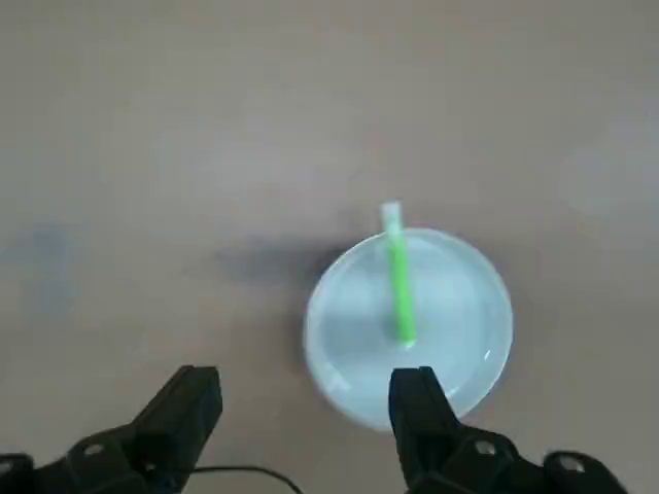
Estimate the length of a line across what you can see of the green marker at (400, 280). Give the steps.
Real span ~ 13.3 cm
Opposite edges: (390, 202), (409, 346)
Apparent span = sqrt((409 - 390)**2 + (346 - 202)**2) = 145 px
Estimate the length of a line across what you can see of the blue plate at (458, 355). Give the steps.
Real span ~ 19.2 cm
Opposite edges: (302, 347), (511, 306)
Apparent span = sqrt((511 - 302)**2 + (347 - 306)**2) = 213 px
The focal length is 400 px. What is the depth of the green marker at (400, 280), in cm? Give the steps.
Depth = focal length * real span / apparent span = 400 * 13.3 / 145 = 36.7 cm
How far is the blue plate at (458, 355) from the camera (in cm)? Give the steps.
Depth = focal length * real span / apparent span = 400 * 19.2 / 213 = 36.1 cm
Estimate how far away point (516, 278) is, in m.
0.375
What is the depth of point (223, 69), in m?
0.350
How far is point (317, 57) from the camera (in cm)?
35.2
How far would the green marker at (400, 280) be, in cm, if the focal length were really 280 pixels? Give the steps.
Depth = focal length * real span / apparent span = 280 * 13.3 / 145 = 25.7 cm
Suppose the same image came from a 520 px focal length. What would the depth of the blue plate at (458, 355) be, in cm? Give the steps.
Depth = focal length * real span / apparent span = 520 * 19.2 / 213 = 46.9 cm
